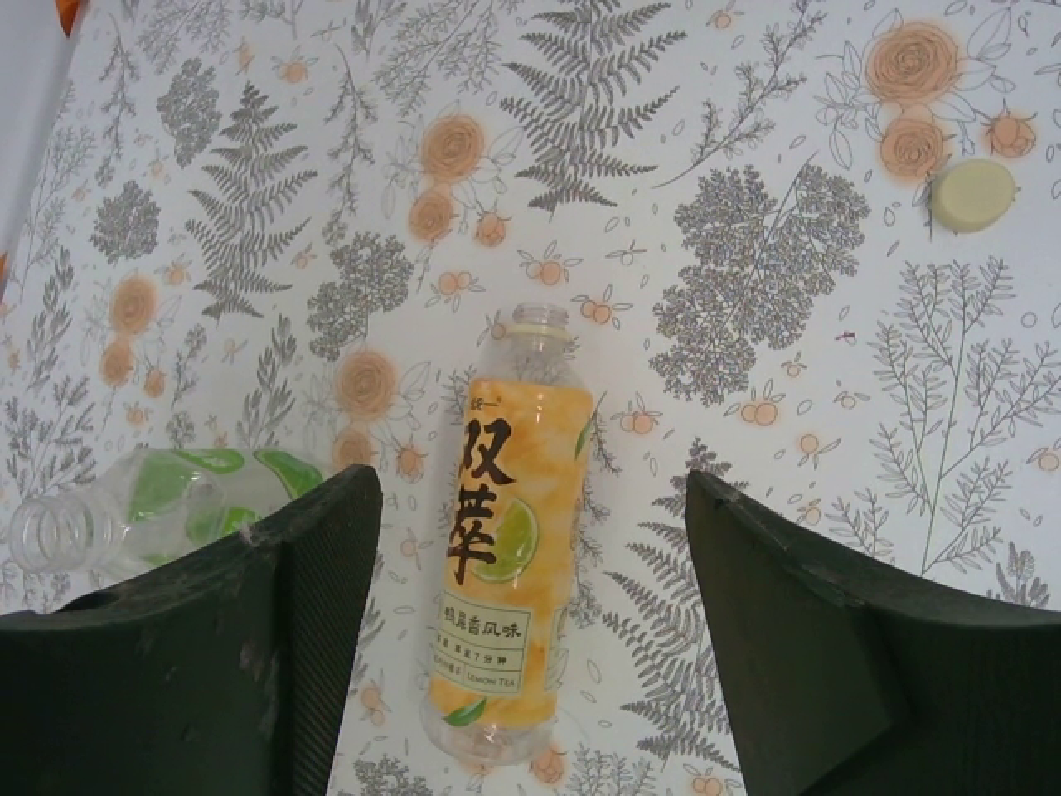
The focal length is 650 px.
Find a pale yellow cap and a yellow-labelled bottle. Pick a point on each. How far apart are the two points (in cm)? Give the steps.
Pale yellow cap: pixel (973, 194), depth ~ 28.8 cm
Yellow-labelled bottle: pixel (499, 655), depth ~ 28.7 cm
Offset in the image plane ~ 29.6 cm
Depth offset = 28.8 - 28.7 = 0.1 cm
Total distance = sqrt(offset in the image plane**2 + depth offset**2) = sqrt(29.6**2 + 0.1**2) = 29.6 cm
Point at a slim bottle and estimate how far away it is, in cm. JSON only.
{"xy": [159, 504], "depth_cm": 27.5}
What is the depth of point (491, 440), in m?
0.293
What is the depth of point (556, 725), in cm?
33.8
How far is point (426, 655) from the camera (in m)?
0.362
